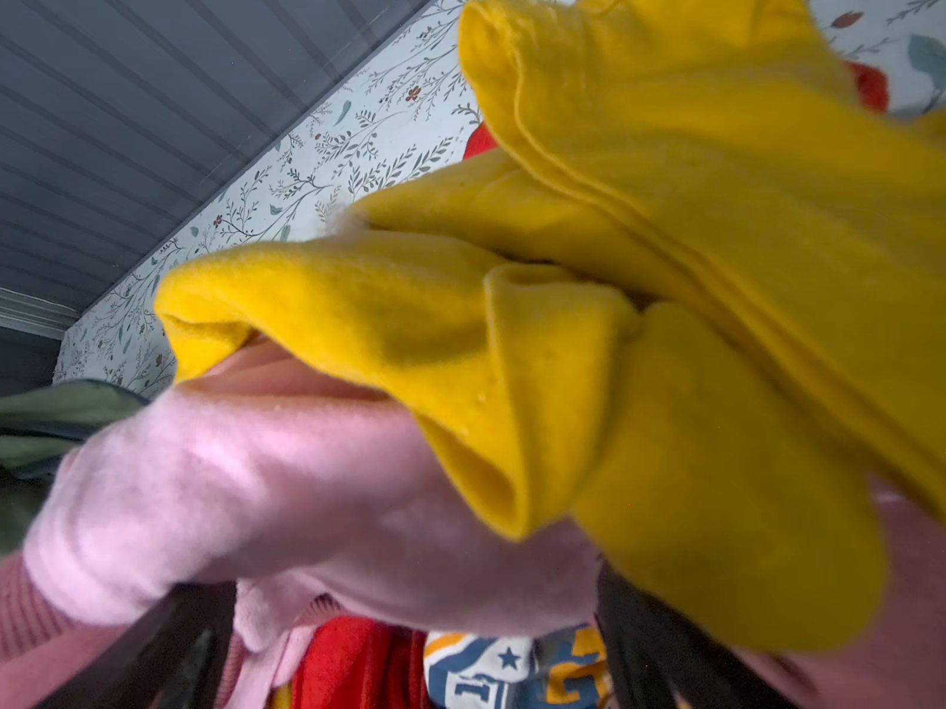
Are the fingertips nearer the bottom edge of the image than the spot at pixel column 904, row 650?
No.
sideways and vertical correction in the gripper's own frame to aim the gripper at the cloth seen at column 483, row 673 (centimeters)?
Move the gripper 2.4 centimeters to the right and 6.8 centimeters down.
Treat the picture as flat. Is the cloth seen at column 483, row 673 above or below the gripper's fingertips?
The cloth seen at column 483, row 673 appears below the gripper's fingertips in the picture.
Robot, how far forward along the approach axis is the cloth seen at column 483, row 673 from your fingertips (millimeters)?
About 13 millimeters.
